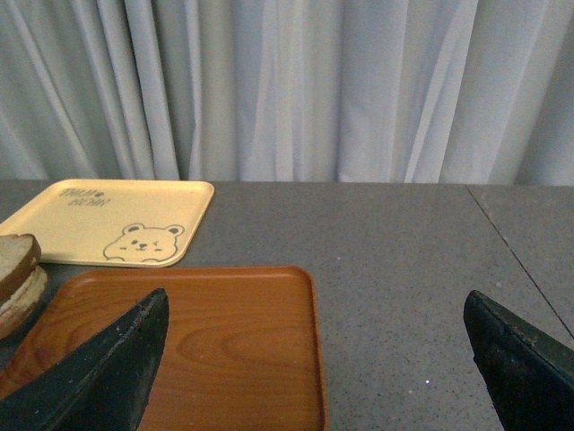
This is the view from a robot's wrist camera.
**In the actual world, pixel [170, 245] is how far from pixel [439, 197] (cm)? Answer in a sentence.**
It's about 45.1 centimeters.

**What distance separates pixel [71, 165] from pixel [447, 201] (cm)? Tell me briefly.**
Around 70.0 centimeters, point to point.

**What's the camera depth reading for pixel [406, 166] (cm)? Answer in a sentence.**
It's 63.7 centimeters away.

